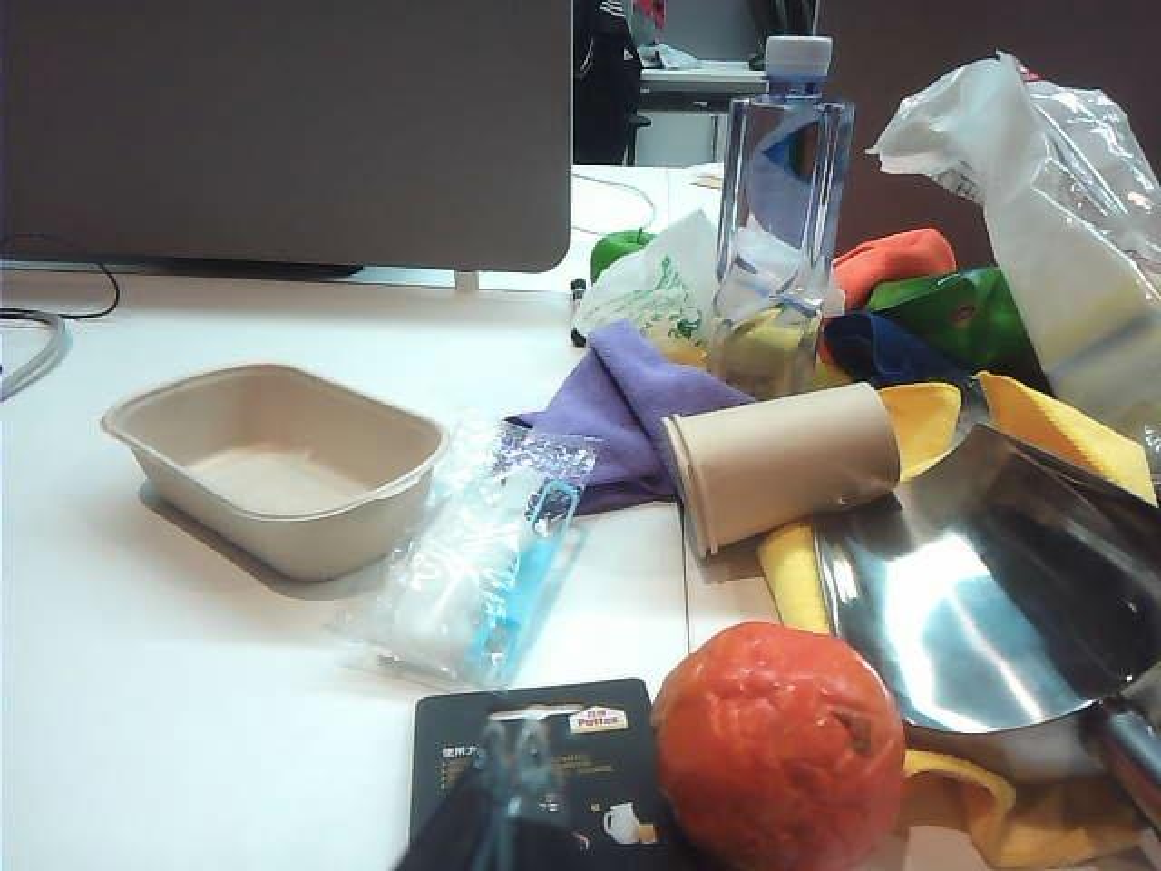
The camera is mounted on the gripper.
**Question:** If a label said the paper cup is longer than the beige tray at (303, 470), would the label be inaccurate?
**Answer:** Yes

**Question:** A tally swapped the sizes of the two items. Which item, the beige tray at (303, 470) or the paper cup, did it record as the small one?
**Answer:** The beige tray

